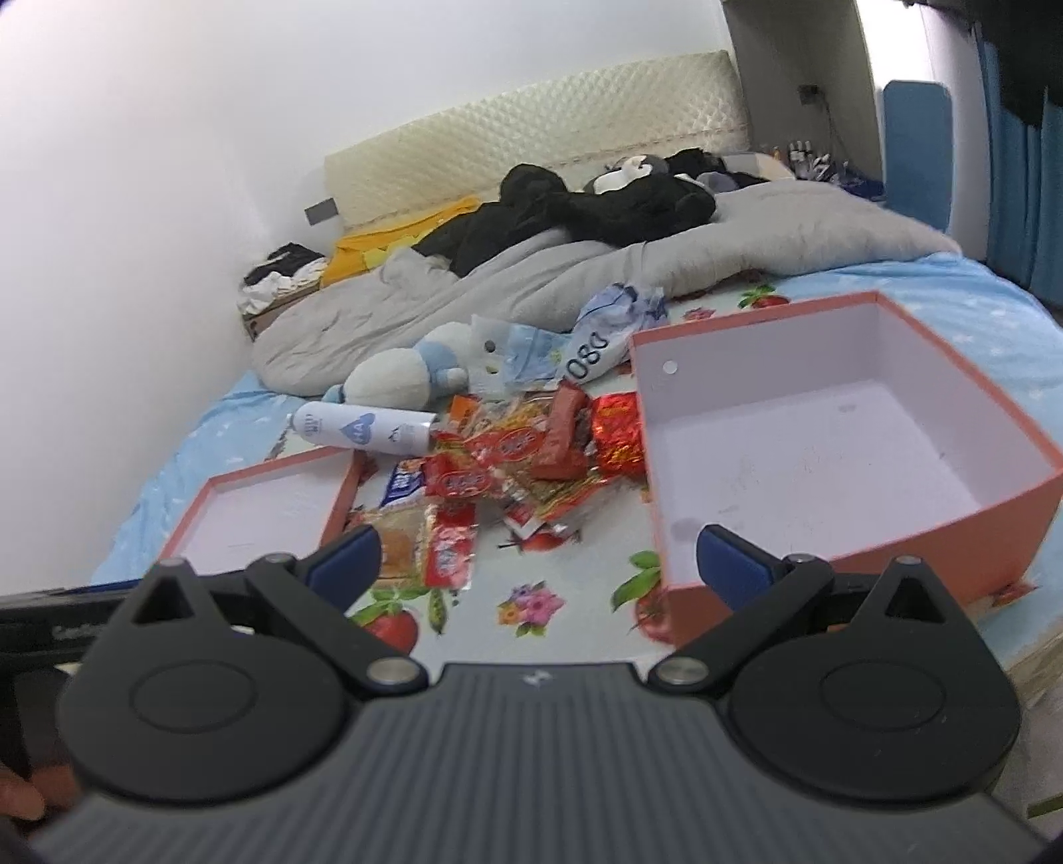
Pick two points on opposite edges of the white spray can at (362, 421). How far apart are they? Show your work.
True size ~ 5.7 cm
Edges: (359, 449), (364, 406)
Apparent size = sqrt((364 - 359)**2 + (449 - 406)**2) = 43 px
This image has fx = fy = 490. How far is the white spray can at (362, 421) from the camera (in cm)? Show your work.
Depth = focal length * true size / apparent size = 490 * 5.7 / 43 = 65.0 cm
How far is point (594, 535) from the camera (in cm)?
45.5
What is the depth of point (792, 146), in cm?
174.9
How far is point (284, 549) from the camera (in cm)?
54.6
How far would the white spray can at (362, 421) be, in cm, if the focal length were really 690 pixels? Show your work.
Depth = focal length * true size / apparent size = 690 * 5.7 / 43 = 91.5 cm
